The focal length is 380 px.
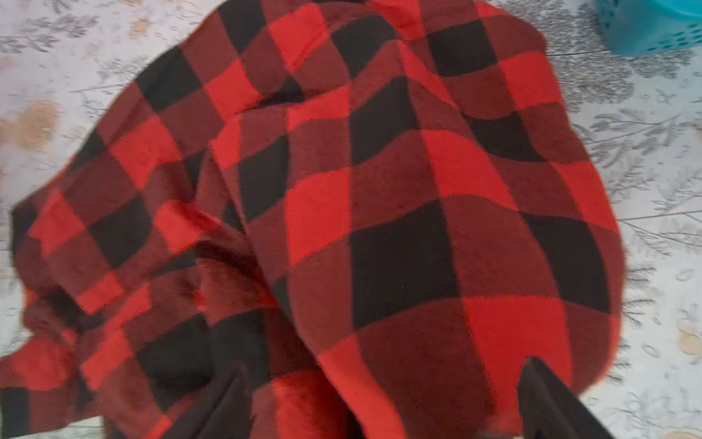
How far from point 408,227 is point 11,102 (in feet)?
1.328

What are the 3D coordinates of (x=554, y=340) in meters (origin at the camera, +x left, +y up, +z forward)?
(-0.072, -0.039, 0.135)

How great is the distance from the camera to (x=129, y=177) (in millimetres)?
300

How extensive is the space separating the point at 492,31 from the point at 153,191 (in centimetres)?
26.6

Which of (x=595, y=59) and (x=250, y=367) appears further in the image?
(x=595, y=59)

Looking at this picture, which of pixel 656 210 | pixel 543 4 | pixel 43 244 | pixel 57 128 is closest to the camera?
pixel 656 210

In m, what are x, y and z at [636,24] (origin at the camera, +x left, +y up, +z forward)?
(-0.175, 0.111, 0.205)

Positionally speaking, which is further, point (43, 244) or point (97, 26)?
point (97, 26)

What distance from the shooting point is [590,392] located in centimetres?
24.2

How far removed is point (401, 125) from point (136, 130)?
0.742 ft

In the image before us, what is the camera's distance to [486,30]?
0.244 metres

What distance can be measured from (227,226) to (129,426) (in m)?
0.115

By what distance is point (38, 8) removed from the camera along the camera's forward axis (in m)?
0.373

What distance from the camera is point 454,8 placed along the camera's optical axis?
10.22 inches

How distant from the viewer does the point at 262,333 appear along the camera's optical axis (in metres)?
0.222

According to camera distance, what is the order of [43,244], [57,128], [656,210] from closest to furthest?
[656,210] < [43,244] < [57,128]

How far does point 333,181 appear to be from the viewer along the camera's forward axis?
0.629 ft

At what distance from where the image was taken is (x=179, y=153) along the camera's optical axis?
0.986ft

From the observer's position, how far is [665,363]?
0.766 ft

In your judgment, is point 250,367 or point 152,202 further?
point 152,202

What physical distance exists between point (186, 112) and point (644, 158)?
13.29 inches

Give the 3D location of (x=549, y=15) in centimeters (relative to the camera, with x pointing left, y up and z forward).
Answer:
(-15.8, 15.1, 27.1)

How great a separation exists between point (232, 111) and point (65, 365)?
19.8 centimetres
